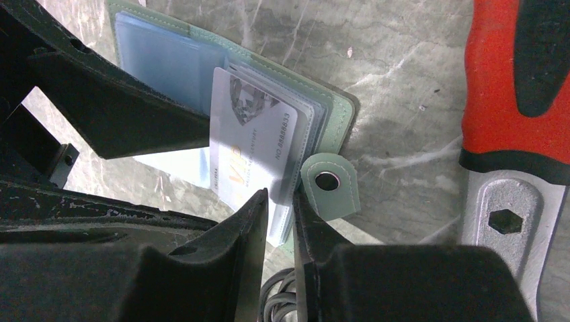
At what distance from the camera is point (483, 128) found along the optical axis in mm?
83

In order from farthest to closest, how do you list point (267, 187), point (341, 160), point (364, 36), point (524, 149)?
point (267, 187) > point (341, 160) > point (364, 36) > point (524, 149)

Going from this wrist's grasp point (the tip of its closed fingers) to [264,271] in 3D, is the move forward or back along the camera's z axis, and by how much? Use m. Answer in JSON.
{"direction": "forward", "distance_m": 0.057}

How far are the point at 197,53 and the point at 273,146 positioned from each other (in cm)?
6.8

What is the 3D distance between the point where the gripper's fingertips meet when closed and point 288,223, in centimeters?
2.6

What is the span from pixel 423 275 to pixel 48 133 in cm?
19.9

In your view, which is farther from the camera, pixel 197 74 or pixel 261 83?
pixel 197 74

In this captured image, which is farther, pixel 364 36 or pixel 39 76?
pixel 39 76

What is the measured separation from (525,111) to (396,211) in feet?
0.207

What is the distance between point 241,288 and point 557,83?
0.092m

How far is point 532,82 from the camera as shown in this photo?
0.072 meters

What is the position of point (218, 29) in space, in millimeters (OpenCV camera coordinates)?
(-37, -68, 152)

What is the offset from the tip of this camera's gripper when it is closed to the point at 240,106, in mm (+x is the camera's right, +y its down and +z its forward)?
(-20, -46, 2)

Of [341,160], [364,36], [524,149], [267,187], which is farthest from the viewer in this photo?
[267,187]

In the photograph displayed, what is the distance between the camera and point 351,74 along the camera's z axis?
0.116 metres

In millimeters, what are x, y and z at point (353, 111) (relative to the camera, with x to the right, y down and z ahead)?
(26, -20, 121)

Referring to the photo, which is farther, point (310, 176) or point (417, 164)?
point (310, 176)

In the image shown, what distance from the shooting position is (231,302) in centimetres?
6.3

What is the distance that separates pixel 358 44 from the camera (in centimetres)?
11.0

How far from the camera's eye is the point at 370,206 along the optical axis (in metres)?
0.133

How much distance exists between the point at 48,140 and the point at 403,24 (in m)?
0.186

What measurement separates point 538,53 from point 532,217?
0.047 metres

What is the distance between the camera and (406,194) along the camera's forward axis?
4.70 inches

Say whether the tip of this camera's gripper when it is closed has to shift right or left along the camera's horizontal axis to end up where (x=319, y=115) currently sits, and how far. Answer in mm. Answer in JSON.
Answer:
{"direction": "right", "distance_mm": 19}

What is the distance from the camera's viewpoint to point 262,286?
21.0 centimetres

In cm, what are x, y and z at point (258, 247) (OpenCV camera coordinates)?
(-1.2, 3.3, 10.7)

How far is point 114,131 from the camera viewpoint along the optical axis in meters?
0.160
